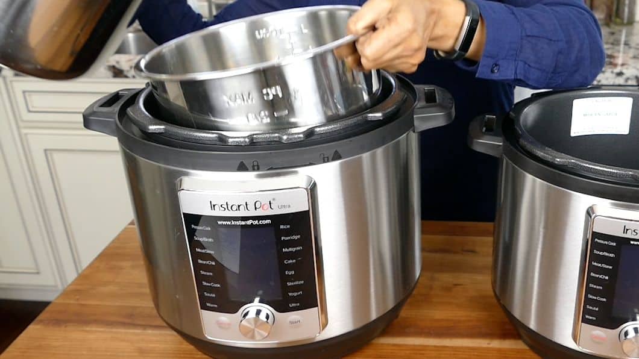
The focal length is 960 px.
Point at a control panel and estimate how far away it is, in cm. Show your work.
Location: (254, 262)
Endpoints: (217, 187), (283, 341)
Apparent size = sqrt((283 - 217)^2 + (341 - 187)^2) = 168 px
Real size: about 15.8 cm
Distance = focal length * real size / apparent size = 960 * 15.8 / 168 = 90.3 cm
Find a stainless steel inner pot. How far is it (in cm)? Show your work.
Location: (262, 71)
Endpoints: (137, 73), (377, 71)
Apparent size = sqrt((377 - 137)^2 + (73 - 71)^2) = 240 px
Real size: about 22.5 cm
Distance = focal length * real size / apparent size = 960 * 22.5 / 240 = 90.0 cm
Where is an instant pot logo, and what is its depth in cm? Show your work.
Location: (242, 206)
Endpoints: (211, 207), (273, 206)
Apparent size = sqrt((273 - 211)^2 + (207 - 206)^2) = 62 px
Real size: about 5.6 cm
Distance = focal length * real size / apparent size = 960 * 5.6 / 62 = 86.7 cm
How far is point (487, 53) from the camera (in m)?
0.999
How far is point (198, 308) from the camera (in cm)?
93.5
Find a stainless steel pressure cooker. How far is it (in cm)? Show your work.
Location: (278, 222)
Endpoints: (137, 222), (418, 222)
Apparent size = 418 - 137 = 281 px
Real size: about 26.8 cm
Distance = focal length * real size / apparent size = 960 * 26.8 / 281 = 91.6 cm
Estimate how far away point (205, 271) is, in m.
0.911
